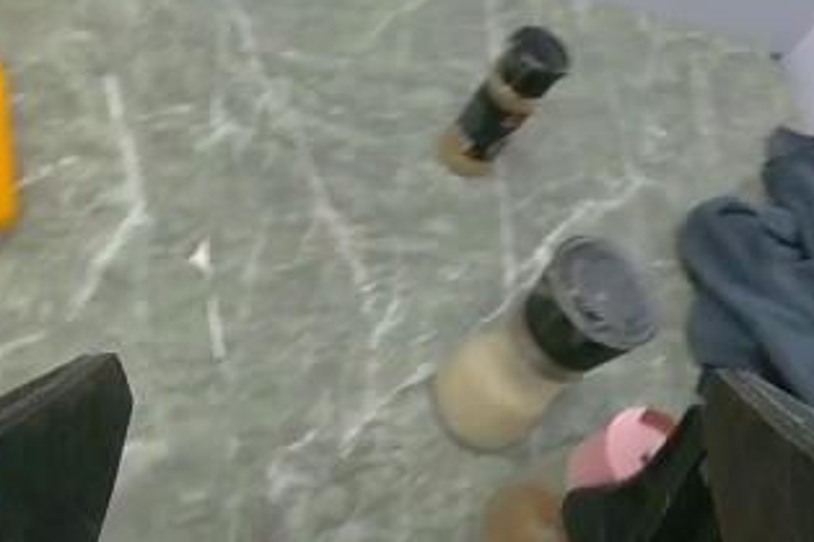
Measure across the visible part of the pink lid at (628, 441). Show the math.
Actual span ≈ 5.0 cm
Edges: (572, 489), (663, 412)
Apparent span = √((663 − 572)² + (489 − 412)²) = 119 px
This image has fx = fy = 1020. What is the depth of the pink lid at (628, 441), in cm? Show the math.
Distance from the camera = focal length × actual span ÷ apparent span = 1020 × 5.0 ÷ 119 = 42.9 cm
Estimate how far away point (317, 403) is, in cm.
53.0
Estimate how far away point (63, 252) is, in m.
0.504
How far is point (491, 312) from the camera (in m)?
0.623
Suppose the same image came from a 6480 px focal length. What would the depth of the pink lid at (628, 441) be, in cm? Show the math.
Distance from the camera = focal length × actual span ÷ apparent span = 6480 × 5.0 ÷ 119 = 272.3 cm
